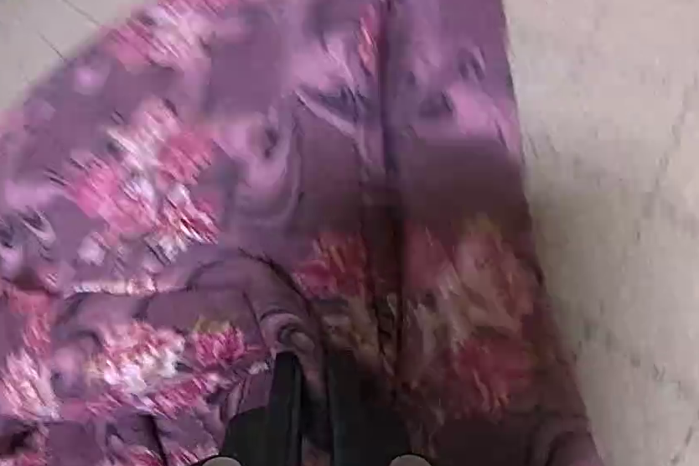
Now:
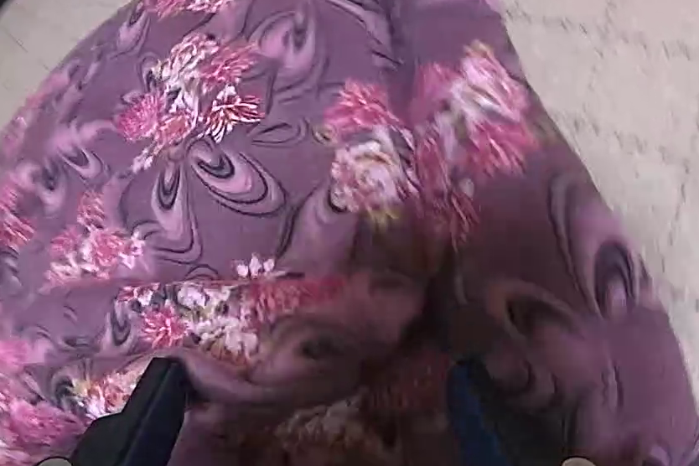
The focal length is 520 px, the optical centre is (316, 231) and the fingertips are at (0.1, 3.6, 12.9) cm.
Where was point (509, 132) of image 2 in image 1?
[499, 355]
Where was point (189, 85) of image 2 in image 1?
[146, 172]
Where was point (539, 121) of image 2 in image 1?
[539, 339]
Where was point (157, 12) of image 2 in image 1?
[121, 60]
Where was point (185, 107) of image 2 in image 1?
[141, 196]
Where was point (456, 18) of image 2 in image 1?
[462, 167]
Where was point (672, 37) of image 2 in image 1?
out of view
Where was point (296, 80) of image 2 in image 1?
[261, 208]
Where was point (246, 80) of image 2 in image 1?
[203, 182]
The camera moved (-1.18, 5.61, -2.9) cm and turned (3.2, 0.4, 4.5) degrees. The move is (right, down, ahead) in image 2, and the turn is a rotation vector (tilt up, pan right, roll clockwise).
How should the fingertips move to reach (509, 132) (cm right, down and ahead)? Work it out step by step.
Match in image 1: (499, 355)
Lens distortion: significant, but it mostly cancels in the depth
Without the rotation = (499, 355) rotated by (-3.2, -0.4, -4.5) degrees = (508, 371)
Shift in y = 371 − 132 = 239 px
Pixels from centre = 371 − 231 = 140 px
Depth = (focal length × move down − pixels from centre × move ahead) ÷ shift = (520 × 5.61 − 140 × (-2.9)) ÷ 239 = (2917.2 − (-406)) ÷ 239 = 3323.2 ÷ 239 = 13.9 cm
Right of the camera ≈ 5.5 cm
Down from the camera ≈ -2.8 cm
From the fingertips = (right, down, depth) − fingertips = (5.5, -2.8, 13.9) − (0.1, 3.6, 12.9) = (5.4, -6.4, 1.0) cm
Is that point where the fingertips would close? no
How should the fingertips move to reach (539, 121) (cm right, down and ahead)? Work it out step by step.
Match in image 1: (539, 339)
Lens distortion: significant, but it mostly cancels in the depth
Without the rotation = (539, 339) rotated by (-3.2, -0.4, -4.5) degrees = (546, 351)
Shift in y = 351 − 121 = 230 px
Pixels from centre = 351 − 231 = 120 px
Depth = (focal length × move down − pixels from centre × move ahead) ÷ shift = (520 × 5.61 − 120 × (-2.9)) ÷ 230 = (2917.2 − (-348)) ÷ 230 = 3265.2 ÷ 230 = 14.2 cm
Right of the camera ≈ 6.6 cm
Down from the camera ≈ -3.3 cm
From the fingertips = (right, down, depth) − fingertips = (6.6, -3.3, 14.2) − (0.1, 3.6, 12.9) = (6.5, -6.9, 1.3) cm
Is that point where the fingertips would close? no
